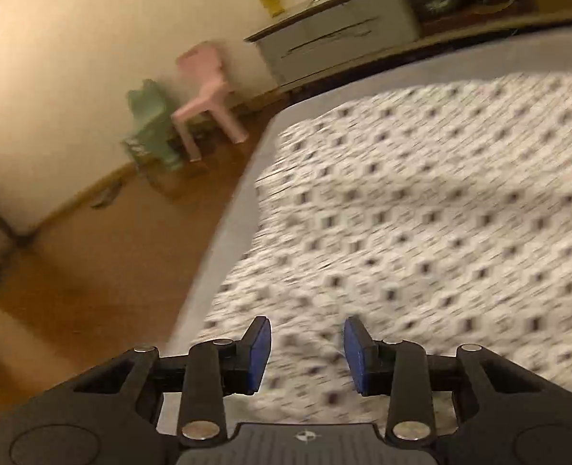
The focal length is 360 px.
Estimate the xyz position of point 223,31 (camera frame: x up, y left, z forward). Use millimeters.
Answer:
(1006, 324, 1584)

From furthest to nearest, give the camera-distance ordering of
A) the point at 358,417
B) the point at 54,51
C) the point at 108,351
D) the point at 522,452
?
the point at 54,51
the point at 108,351
the point at 358,417
the point at 522,452

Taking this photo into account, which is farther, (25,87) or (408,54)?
(25,87)

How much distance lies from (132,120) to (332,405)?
7.596ft

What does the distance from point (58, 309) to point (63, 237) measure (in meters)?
1.040

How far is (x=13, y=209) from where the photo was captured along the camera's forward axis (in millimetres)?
3067

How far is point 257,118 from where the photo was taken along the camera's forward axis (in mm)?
1748

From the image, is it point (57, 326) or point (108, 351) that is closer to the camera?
point (108, 351)

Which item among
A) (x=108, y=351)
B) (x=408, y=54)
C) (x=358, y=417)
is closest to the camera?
(x=358, y=417)

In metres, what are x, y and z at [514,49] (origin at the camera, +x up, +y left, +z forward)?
(0.177, -0.213, 0.258)

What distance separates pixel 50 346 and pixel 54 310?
0.957ft

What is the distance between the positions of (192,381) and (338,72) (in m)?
1.549

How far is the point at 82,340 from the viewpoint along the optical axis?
125.7 cm

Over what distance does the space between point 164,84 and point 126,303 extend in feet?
4.143

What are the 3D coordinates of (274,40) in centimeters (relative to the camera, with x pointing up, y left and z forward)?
(75.8, 5.2, 128.0)

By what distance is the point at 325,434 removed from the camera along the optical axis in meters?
0.060

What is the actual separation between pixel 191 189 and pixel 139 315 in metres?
0.677

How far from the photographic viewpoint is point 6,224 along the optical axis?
10.365ft

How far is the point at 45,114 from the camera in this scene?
213.4 centimetres

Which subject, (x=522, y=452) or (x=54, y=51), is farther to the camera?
(x=54, y=51)

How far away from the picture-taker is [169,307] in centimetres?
110.2

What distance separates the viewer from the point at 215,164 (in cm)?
166.6

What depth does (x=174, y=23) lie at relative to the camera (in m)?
1.584
